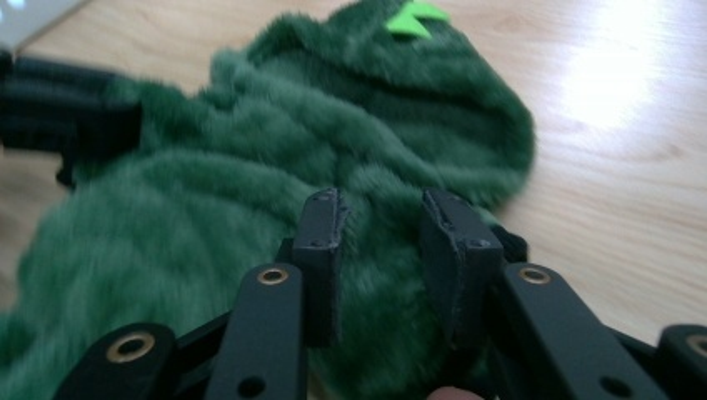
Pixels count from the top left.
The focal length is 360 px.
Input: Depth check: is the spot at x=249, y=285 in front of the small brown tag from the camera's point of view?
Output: No small brown tag in view, so I can't say.
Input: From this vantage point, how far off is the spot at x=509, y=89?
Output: 127 millimeters
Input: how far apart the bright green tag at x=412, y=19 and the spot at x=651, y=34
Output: 116 millimeters
